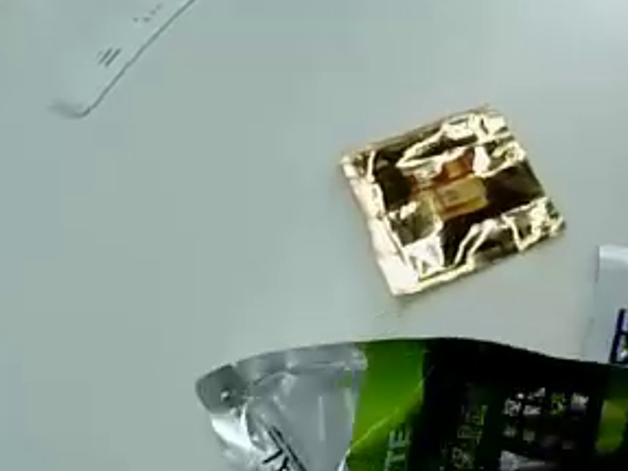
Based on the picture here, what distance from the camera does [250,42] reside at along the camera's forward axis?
0.759ft

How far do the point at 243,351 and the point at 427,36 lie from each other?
0.16m

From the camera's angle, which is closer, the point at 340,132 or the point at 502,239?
the point at 502,239

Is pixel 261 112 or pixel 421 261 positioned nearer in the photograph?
pixel 421 261

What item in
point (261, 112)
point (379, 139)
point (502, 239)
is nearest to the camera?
point (502, 239)

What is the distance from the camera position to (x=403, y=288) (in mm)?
145

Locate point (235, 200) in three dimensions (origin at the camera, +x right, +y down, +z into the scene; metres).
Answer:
(-0.032, -0.014, 0.183)

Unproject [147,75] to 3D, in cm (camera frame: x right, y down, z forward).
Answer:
(-10.1, -9.1, 24.7)

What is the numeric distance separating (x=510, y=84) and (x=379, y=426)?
0.15 meters

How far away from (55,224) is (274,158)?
12.6 cm

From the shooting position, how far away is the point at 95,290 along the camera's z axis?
0.19 metres

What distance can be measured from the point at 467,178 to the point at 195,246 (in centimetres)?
10.5

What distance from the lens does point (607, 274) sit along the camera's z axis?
12.7 centimetres

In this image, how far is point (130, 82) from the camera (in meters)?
0.25

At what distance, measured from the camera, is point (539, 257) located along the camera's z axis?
0.14m

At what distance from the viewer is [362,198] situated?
0.17 m

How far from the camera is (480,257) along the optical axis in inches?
5.61

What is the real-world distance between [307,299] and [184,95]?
134 mm

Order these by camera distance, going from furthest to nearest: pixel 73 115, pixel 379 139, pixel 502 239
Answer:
pixel 73 115
pixel 379 139
pixel 502 239

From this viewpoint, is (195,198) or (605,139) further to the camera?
(195,198)

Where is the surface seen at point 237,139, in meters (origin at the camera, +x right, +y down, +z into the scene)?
(-0.035, -0.042, 0.199)

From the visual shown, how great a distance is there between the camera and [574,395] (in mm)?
75

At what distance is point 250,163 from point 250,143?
0.41 inches
